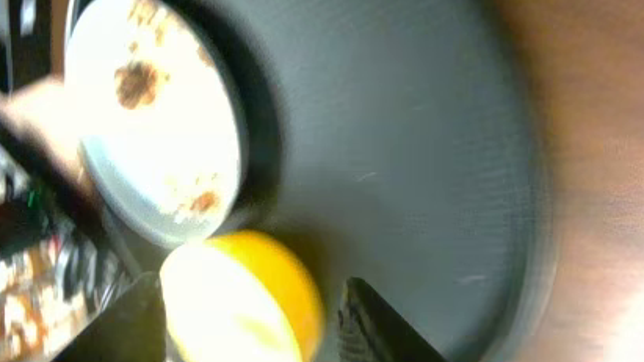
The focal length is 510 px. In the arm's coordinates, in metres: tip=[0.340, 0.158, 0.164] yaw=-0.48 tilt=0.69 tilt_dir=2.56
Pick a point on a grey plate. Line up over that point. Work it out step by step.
Grey plate: at (334, 0)
Where the gripper would land: (503, 88)
Error right in the picture ≈ -0.086 m
Error up in the picture ≈ 0.029 m
Picture right, in the arm's axes = (cos(yaw), sin(yaw)) = (cos(-0.48), sin(-0.48)) = (0.887, -0.462)
Picture up, in the arm's axes = (-sin(yaw), cos(yaw)) = (0.462, 0.887)
Move = error right × picture right + error up × picture up = -0.086 × (0.887, -0.462) + 0.029 × (0.462, 0.887) = (-0.063, 0.065) m
Target = tip + move = (0.340, 0.158) + (-0.063, 0.065) = (0.277, 0.223) m
Distance to move = √((-0.063)² + 0.065²) = 0.091 m
Lined up before the move (within 0.02 m)? 0.091 ≥ 0.02, so no
